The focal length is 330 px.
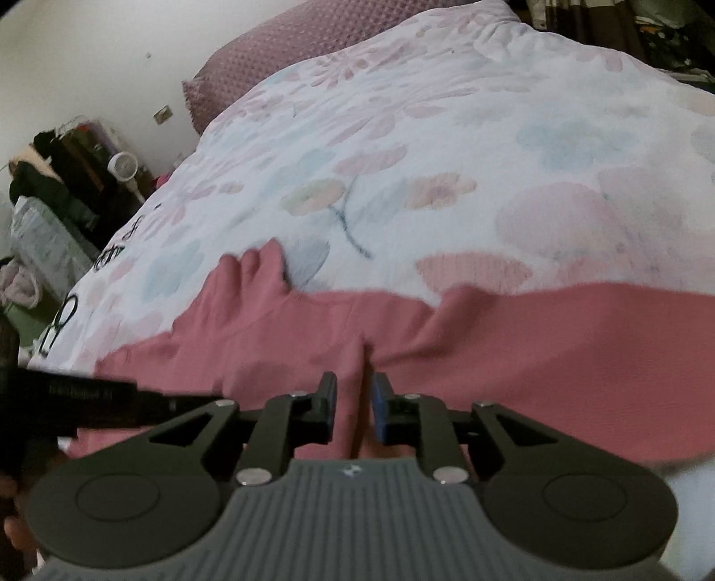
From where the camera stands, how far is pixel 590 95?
0.333 metres

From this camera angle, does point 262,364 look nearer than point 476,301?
No

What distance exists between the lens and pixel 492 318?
19.4 centimetres

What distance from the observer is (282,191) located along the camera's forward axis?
1.617ft

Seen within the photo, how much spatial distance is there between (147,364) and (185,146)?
2.491m

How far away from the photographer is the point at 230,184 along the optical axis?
0.687 meters

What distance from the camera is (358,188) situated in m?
0.389

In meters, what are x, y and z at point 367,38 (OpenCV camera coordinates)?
(0.060, -1.271, 1.269)

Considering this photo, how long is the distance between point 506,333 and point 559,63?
0.660 meters

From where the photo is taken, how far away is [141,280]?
1.742 ft

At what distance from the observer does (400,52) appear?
103.0 centimetres

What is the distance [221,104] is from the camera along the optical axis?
163.1 cm

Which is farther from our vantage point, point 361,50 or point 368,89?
point 361,50

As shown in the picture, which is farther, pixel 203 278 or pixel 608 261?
pixel 203 278

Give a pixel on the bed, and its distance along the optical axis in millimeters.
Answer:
(491, 133), 355 millimeters

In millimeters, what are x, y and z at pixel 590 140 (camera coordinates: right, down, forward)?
(257, -173, 267)

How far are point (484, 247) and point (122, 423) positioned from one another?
0.855 feet

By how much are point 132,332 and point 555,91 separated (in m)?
0.735
